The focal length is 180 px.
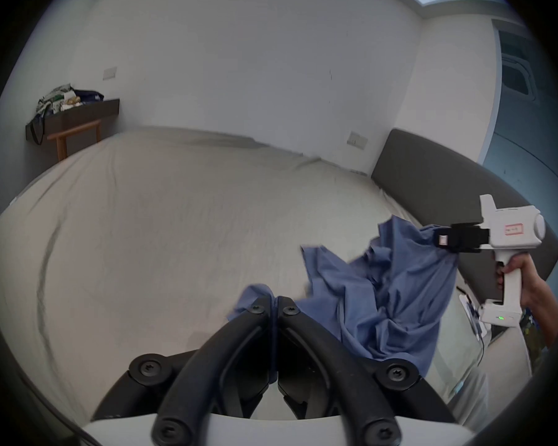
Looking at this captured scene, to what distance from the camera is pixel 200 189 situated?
486mm

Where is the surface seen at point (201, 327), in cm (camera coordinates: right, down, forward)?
(-11.1, 15.0, 20.8)

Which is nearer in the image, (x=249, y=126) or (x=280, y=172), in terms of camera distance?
(x=280, y=172)

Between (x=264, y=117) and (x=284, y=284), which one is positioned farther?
(x=264, y=117)

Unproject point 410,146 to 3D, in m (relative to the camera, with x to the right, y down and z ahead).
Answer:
(0.937, -0.539, 0.944)

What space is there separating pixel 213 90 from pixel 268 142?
568 mm

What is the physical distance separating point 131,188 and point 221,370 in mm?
550

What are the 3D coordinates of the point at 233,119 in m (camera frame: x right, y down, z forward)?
(-0.326, -0.738, 1.088)

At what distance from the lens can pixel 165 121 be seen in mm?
1004

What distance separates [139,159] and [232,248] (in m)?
0.60

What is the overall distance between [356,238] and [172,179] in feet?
2.01

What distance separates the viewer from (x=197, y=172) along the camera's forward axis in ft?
1.86

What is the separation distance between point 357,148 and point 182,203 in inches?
54.09

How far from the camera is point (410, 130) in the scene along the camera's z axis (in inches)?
38.87

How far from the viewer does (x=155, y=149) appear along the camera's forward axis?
65.0 cm

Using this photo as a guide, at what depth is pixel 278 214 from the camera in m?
0.50

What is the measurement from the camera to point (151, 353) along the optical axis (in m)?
0.15

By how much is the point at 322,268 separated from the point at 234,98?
1.22m

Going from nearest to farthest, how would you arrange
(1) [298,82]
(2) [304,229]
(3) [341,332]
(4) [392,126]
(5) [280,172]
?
1. (3) [341,332]
2. (2) [304,229]
3. (5) [280,172]
4. (1) [298,82]
5. (4) [392,126]

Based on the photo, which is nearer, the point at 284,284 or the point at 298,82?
the point at 284,284

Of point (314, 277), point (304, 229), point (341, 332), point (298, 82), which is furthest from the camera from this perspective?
point (298, 82)

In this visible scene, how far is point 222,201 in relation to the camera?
1.535ft

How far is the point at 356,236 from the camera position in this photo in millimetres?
523
